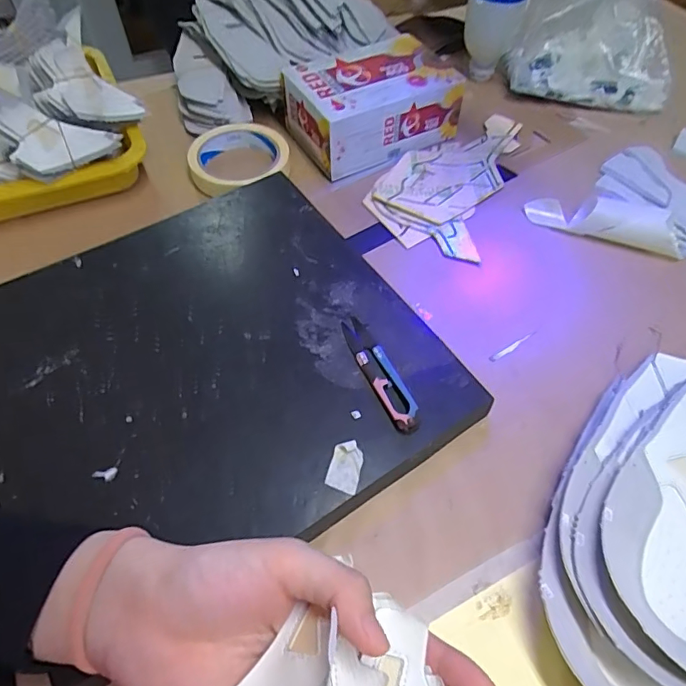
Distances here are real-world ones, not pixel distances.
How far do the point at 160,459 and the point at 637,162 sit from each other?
0.539 m

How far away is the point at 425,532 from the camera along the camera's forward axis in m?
0.329

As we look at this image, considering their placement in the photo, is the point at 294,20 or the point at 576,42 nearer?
the point at 294,20

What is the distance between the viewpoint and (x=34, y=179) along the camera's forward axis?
0.441 m

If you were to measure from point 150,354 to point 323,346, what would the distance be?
0.419 feet

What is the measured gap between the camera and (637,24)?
0.584 metres

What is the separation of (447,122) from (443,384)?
1.031 feet

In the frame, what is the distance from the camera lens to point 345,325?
392mm

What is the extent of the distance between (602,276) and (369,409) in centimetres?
25.6

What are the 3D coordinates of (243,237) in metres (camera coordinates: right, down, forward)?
(-0.087, -0.092, 0.443)

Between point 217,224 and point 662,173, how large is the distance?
45.1 centimetres

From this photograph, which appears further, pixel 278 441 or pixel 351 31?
pixel 351 31

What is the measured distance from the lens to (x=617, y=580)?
27.2 centimetres

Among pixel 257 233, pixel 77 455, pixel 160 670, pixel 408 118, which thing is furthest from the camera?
pixel 408 118

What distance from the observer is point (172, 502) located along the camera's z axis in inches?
12.33

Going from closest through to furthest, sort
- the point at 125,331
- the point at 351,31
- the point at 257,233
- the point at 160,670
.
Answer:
1. the point at 160,670
2. the point at 125,331
3. the point at 257,233
4. the point at 351,31

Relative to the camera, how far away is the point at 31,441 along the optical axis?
0.329m

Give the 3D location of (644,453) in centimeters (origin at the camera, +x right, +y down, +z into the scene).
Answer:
(19.3, 7.1, 32.4)

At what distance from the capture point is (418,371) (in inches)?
14.44

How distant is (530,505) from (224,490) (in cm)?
19.9

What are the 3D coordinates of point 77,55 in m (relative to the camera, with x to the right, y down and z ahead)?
(-0.232, -0.251, 0.443)

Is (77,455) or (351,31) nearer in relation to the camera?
(77,455)

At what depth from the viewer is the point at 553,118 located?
1.900 feet
